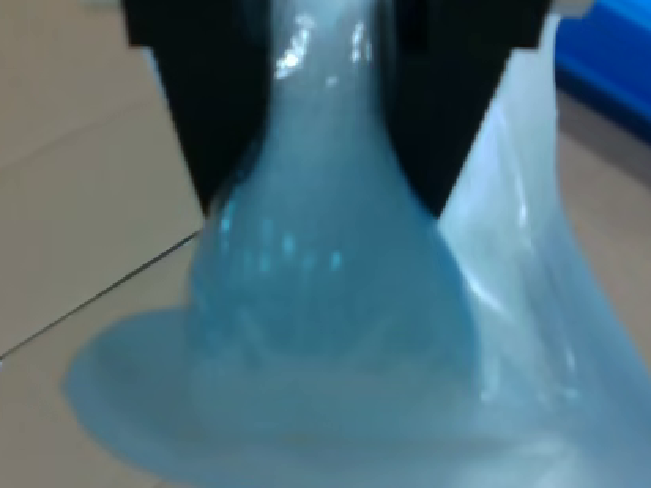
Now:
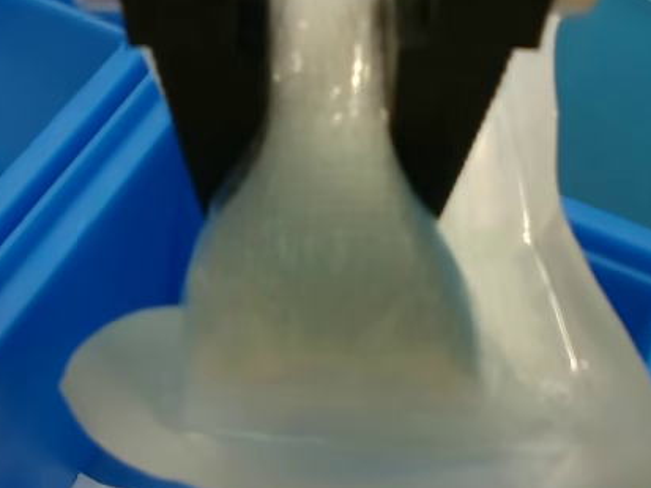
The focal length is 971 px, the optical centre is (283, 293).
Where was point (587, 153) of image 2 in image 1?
out of view
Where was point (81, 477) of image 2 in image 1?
out of view
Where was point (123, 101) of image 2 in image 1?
out of view
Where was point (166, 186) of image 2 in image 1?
out of view
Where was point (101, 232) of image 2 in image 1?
out of view
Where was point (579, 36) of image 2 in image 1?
out of view
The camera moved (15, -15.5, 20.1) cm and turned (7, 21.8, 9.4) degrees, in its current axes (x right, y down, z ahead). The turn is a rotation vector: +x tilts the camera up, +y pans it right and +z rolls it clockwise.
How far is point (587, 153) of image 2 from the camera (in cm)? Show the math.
Same point in image 1: out of view, so can't triangulate
Depth: about 41.7 cm
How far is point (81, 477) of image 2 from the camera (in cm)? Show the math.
Same point in image 1: out of view, so can't triangulate
Depth: about 29.9 cm
